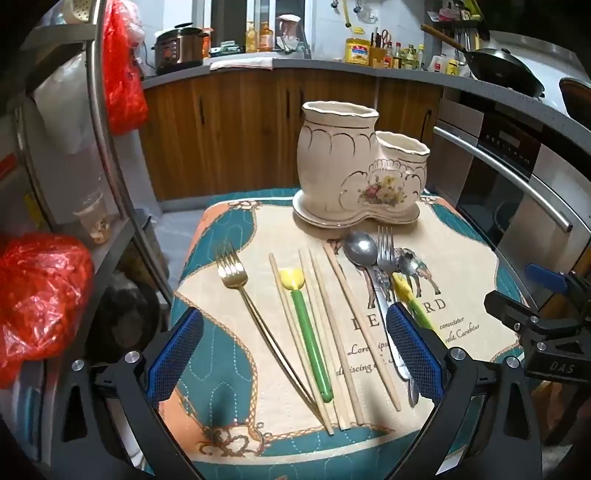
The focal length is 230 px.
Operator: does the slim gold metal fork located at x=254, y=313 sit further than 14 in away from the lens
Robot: nope
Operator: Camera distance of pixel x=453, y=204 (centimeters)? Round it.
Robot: Looks like 56 cm.
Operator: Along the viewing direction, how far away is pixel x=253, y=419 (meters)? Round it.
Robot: Depth: 0.13 m.
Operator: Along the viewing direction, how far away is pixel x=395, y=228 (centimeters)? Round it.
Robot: Around 30 cm.
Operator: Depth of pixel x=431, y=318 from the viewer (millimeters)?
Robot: That's 190 mm.
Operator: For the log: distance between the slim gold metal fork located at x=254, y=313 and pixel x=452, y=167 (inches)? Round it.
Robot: It comes to 26 in.
